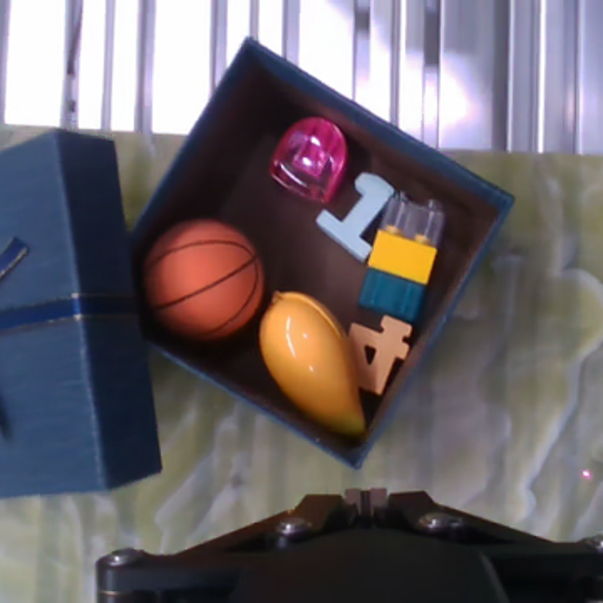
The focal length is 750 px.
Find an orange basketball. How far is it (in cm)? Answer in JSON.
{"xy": [201, 262], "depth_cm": 35.8}
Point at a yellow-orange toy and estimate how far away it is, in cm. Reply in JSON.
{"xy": [305, 350], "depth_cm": 37.9}
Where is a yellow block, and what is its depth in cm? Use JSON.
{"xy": [402, 257], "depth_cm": 39.0}
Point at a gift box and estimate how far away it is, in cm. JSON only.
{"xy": [9, 357], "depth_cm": 33.3}
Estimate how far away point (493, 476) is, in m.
0.42
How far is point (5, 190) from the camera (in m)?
0.33
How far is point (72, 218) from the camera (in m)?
0.32
